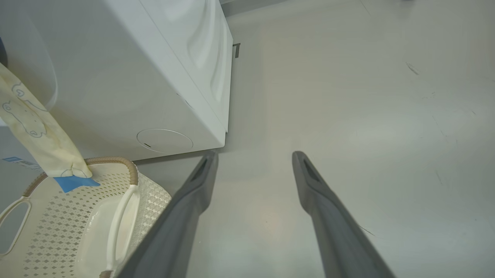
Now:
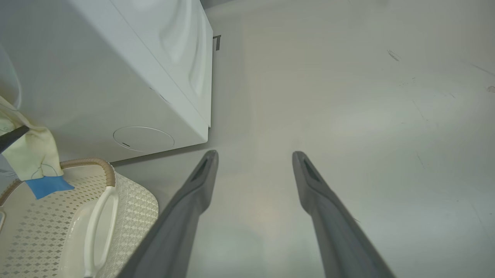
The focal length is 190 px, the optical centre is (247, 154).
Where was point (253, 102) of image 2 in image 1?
[270, 109]
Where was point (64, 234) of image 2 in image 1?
[82, 227]
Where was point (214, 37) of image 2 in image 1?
[234, 45]
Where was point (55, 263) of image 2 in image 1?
[73, 255]
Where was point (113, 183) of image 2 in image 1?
[136, 182]
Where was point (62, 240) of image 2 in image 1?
[80, 233]
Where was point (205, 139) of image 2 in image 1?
[222, 144]
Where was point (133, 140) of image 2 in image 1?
[154, 141]
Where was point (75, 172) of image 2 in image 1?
[100, 169]
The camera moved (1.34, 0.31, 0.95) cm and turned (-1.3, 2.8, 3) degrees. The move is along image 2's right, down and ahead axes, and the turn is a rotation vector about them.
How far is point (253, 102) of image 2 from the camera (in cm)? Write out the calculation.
In image 1: (270, 109)
Lens distortion: small
Corrected for the turn = (270, 109) rotated by (1.3, -2.8, -3) degrees = (258, 104)
Shift in x = 258 − 253 = 5 px, too small to triangulate
Estimated depth ≈ 49.2 cm
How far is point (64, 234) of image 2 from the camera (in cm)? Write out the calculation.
In image 1: (82, 227)
Lens distortion: too large to triangulate
Estimated depth ≈ 42.0 cm
